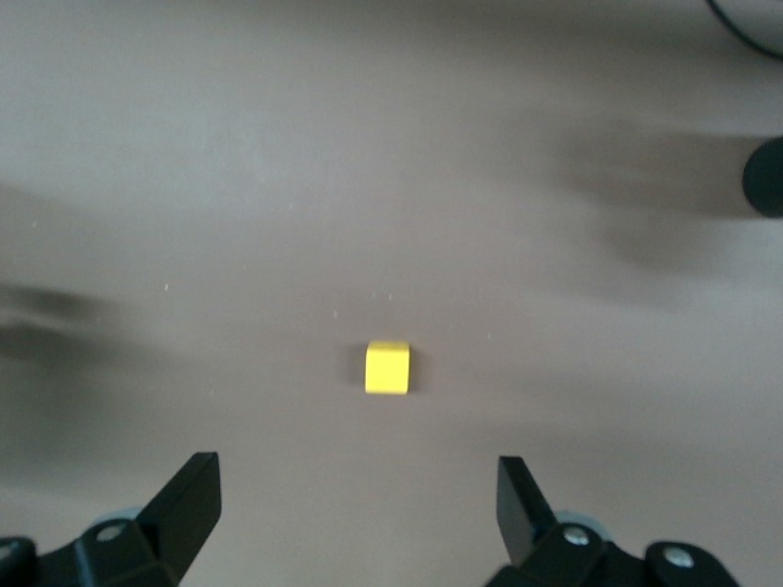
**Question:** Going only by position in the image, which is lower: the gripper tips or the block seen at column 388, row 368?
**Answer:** In the image, the gripper tips appear lower than the block seen at column 388, row 368.

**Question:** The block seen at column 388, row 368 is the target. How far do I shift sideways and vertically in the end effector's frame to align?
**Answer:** Go 0.7 cm right and 6.9 cm down.

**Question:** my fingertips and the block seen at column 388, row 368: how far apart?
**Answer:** Distance is 38.6 cm.

